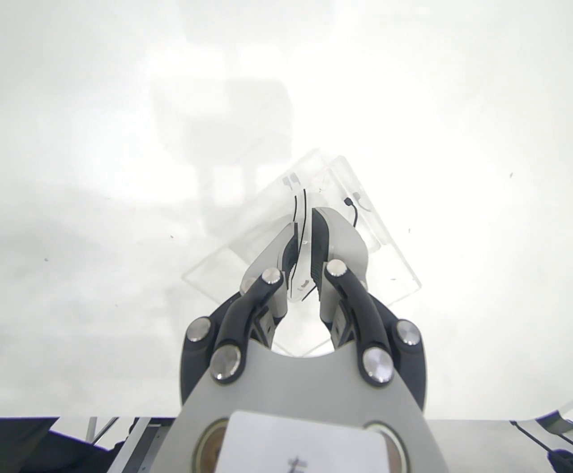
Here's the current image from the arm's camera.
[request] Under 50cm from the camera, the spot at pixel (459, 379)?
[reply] Yes.
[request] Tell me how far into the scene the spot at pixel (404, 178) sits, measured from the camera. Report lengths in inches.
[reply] About 5.2in.
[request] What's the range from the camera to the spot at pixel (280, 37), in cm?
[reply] About 9.5cm.
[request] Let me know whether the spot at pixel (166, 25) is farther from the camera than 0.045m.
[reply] Yes.
